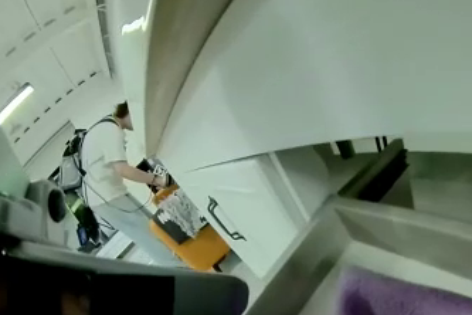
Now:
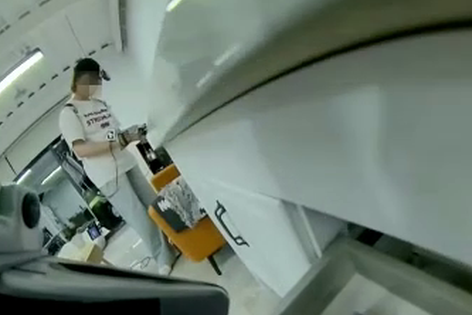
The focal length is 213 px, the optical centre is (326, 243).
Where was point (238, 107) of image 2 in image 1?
[203, 60]
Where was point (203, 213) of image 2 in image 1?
[203, 221]
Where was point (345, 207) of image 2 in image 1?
[313, 127]
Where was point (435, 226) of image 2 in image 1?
[409, 94]
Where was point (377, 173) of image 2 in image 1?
[332, 58]
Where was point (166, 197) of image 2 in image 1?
[165, 209]
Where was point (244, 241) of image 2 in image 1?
[240, 236]
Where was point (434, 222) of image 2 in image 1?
[405, 88]
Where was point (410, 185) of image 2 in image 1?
[366, 52]
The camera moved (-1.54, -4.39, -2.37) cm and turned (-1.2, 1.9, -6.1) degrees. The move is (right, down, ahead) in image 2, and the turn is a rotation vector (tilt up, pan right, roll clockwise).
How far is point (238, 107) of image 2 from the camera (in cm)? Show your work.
In image 1: (203, 60)
Lens distortion: too large to triangulate
Depth: about 13.3 cm
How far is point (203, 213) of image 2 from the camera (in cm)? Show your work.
In image 1: (203, 221)
Lens distortion: too large to triangulate
Depth: about 96.1 cm
